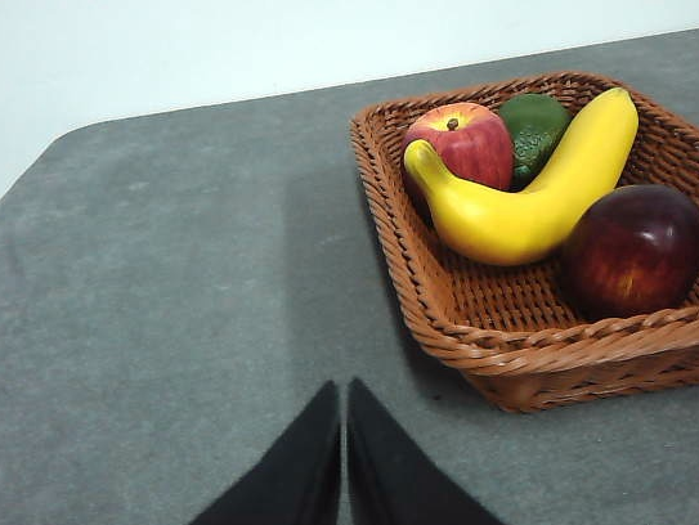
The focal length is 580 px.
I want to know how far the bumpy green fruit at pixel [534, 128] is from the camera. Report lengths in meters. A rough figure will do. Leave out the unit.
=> 0.38
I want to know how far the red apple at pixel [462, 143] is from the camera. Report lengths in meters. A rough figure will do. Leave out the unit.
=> 0.34
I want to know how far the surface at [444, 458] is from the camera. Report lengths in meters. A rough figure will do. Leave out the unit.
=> 0.25
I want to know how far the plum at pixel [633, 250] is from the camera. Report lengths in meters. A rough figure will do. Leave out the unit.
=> 0.26
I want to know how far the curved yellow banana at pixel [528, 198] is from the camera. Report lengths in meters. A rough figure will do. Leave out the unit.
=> 0.31
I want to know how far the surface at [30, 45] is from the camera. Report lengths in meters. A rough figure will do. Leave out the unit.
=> 0.63
